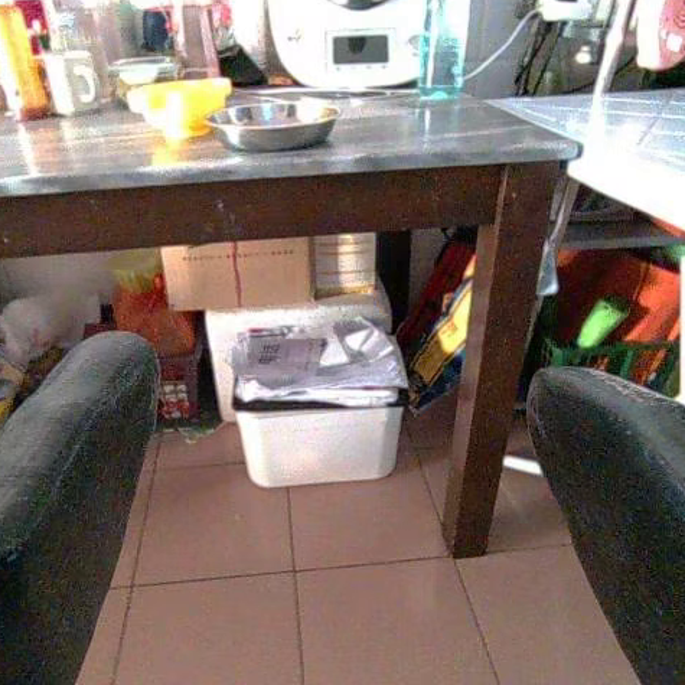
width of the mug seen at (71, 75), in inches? 2.9 in
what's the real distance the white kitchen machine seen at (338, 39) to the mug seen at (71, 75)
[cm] 43.1 cm
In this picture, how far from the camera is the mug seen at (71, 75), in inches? 35.3 in
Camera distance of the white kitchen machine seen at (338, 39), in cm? 97.2 cm
